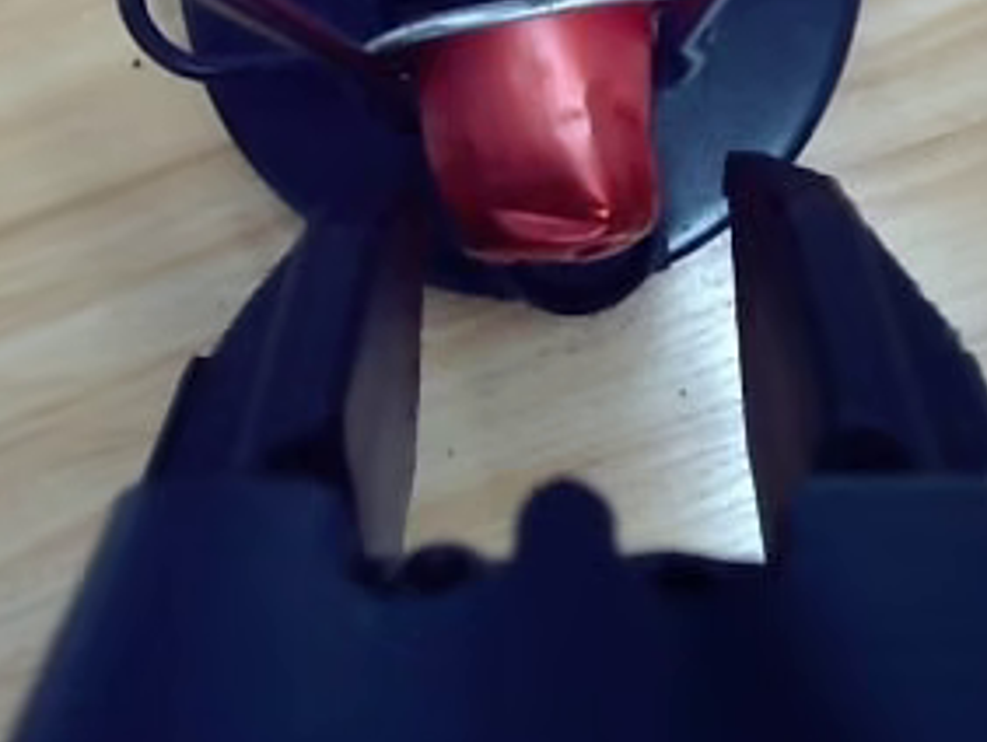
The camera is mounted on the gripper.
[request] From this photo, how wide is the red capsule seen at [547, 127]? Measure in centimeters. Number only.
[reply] 2.5
